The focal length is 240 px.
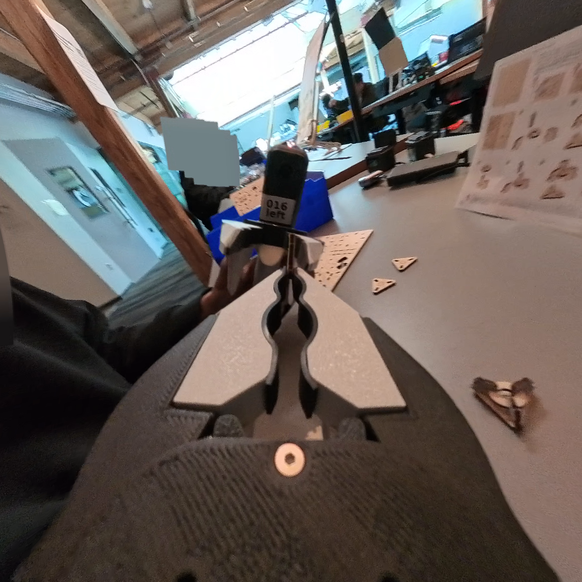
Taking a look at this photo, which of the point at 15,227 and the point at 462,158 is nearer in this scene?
the point at 462,158

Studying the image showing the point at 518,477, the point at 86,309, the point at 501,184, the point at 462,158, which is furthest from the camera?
the point at 462,158

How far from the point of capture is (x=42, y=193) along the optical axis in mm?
3336

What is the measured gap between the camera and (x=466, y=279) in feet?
0.83

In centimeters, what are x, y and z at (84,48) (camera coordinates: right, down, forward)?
(-343.6, -403.2, 406.8)

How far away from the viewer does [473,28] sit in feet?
7.29

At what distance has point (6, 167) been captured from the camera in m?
3.01

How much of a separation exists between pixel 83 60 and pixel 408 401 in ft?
7.91

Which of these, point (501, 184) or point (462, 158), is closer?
point (501, 184)

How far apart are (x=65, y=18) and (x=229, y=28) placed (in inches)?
108.40

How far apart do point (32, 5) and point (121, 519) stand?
228.1cm

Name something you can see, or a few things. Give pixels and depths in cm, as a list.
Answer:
- small wooden assembly [503, 400]: 14.9 cm
- perforated wooden sheet [343, 252]: 40.8 cm
- printed sheet [529, 126]: 26.7 cm

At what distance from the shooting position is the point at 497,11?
0.980 feet

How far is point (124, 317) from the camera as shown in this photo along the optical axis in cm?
314.4

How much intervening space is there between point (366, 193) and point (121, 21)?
6.11 m

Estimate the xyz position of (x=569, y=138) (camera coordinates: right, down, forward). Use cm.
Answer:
(26.8, -14.7, 23.5)

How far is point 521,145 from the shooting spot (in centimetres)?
27.8

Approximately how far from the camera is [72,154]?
4.23 metres
